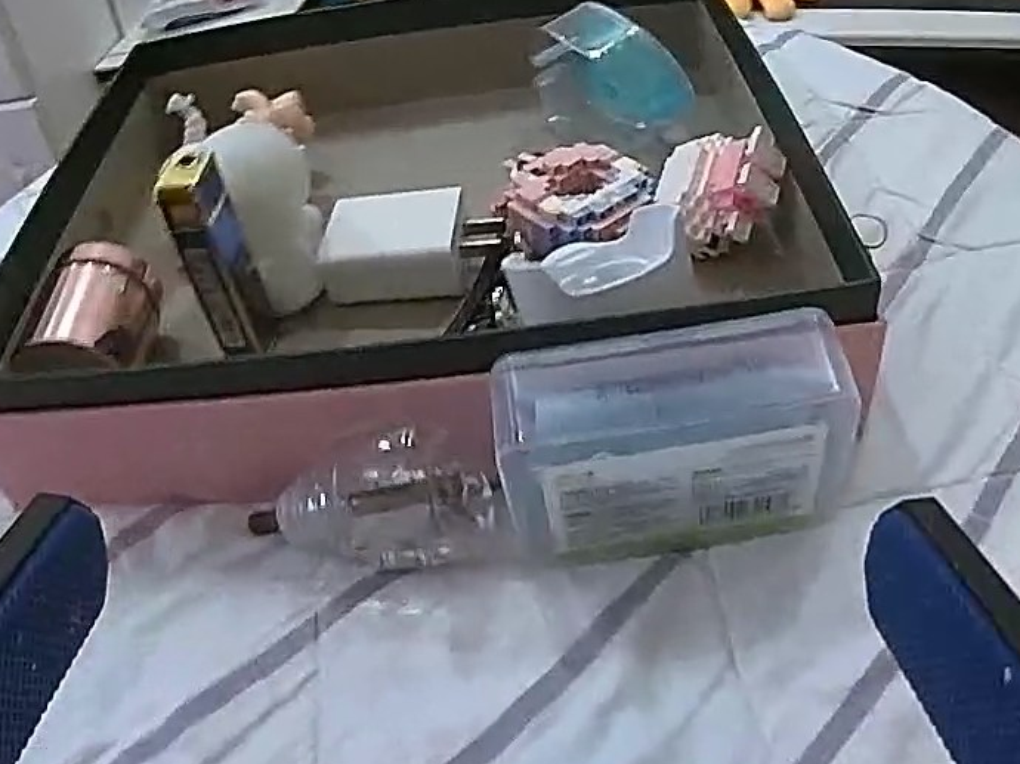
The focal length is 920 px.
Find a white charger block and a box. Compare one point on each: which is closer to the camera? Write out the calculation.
White charger block: at (386, 246), depth ≈ 31.6 cm
Box: at (419, 93), depth ≈ 43.7 cm
Comparison: 31.6 < 43.7
Closer to the camera: white charger block
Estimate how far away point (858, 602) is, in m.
0.21
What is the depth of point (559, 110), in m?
0.39
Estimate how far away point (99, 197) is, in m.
0.37
